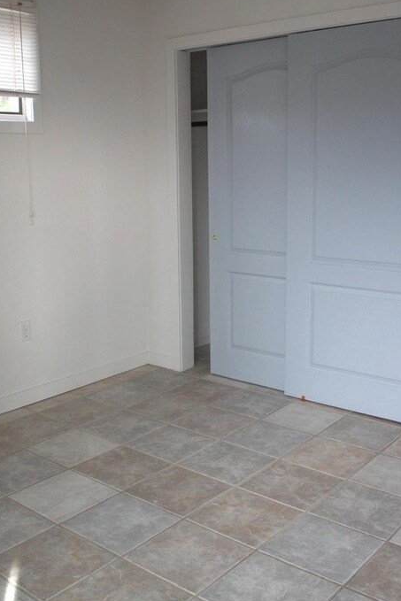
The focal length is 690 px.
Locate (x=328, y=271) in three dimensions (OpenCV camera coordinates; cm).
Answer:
(72, -16, 386)

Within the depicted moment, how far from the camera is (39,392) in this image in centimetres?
416

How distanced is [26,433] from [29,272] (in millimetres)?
934

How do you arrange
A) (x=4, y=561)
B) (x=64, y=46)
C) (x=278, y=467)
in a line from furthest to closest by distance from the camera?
(x=64, y=46) > (x=278, y=467) > (x=4, y=561)

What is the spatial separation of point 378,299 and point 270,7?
1724mm

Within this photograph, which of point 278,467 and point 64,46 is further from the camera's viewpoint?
point 64,46

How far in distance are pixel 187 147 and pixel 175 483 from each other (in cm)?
230

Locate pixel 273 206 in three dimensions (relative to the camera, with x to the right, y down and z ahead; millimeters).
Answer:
(433, -561, 4110)

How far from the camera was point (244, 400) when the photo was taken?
4.16m

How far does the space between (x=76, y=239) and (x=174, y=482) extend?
5.80 ft

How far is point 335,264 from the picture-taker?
12.6ft

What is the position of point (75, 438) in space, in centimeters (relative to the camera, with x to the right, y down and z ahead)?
(-66, 73, 362)

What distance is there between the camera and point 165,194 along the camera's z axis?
14.9 ft

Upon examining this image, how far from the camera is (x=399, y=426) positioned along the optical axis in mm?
3736

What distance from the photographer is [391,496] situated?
2.98 m

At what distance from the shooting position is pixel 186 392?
4309 millimetres

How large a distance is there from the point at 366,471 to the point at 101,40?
2954 mm

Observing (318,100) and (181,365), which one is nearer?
(318,100)

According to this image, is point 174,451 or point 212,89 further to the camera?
point 212,89

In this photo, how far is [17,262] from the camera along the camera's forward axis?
12.8 ft

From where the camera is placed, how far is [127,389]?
4363 millimetres

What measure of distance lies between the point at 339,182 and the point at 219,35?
3.83 ft

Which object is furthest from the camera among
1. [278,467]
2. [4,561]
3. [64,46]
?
[64,46]
